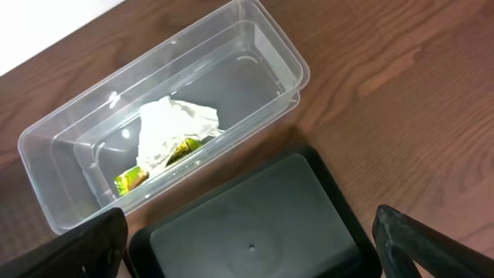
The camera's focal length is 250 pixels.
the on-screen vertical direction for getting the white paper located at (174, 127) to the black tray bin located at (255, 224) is down
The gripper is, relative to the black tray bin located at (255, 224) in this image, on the left.
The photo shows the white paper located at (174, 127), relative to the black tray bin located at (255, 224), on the left.
